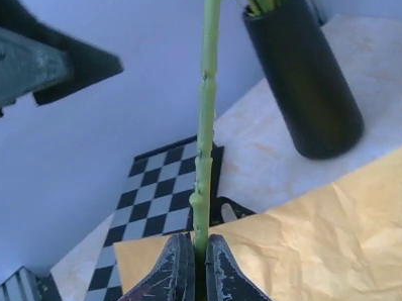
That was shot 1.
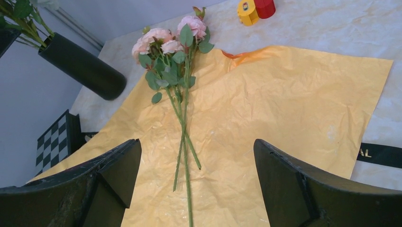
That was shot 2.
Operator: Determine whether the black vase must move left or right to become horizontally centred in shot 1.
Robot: Left.
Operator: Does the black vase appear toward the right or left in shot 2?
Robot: Left.
